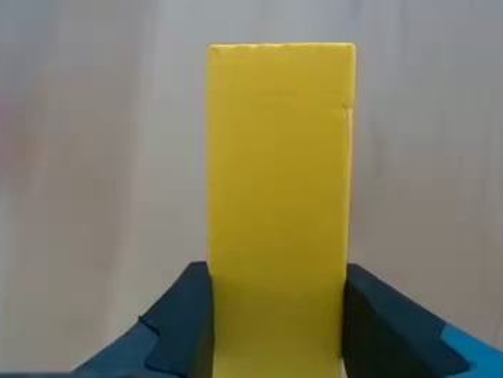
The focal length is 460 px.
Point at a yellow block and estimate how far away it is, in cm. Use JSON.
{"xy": [280, 85], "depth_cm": 9.2}
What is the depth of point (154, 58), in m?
0.186
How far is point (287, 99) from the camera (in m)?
0.092
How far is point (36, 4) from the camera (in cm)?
19.5
